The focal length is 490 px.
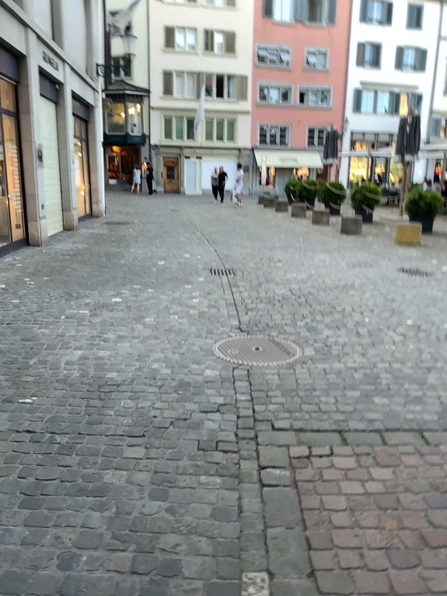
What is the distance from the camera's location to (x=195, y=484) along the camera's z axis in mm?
2176

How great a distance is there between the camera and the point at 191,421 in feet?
9.05

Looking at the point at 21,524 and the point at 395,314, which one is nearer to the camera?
the point at 21,524

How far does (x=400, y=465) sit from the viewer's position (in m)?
2.33

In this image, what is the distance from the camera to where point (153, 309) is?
16.3 ft

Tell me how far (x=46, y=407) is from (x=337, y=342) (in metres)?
2.35

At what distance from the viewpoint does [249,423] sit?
2750mm

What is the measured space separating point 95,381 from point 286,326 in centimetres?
197

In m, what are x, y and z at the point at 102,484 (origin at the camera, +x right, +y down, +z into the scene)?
(-0.52, 0.83, 2.14)

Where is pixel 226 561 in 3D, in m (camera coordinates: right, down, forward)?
(0.01, 0.95, 1.74)

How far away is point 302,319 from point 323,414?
1958 millimetres

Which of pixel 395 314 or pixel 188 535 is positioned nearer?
pixel 188 535

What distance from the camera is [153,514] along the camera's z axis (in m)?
1.96

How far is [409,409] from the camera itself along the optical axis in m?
2.89

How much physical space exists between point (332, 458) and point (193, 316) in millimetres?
2611

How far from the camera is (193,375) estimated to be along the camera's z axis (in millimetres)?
3422

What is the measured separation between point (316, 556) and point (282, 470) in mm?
542

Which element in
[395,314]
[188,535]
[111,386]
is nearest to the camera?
[188,535]

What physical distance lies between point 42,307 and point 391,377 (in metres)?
3.31

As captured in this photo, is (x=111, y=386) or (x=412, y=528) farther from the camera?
(x=111, y=386)

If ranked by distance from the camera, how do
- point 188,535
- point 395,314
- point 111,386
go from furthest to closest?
point 395,314 > point 111,386 > point 188,535

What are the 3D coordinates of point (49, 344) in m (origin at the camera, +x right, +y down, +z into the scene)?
(-1.35, 0.41, 3.85)

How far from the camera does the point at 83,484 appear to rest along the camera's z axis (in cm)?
213
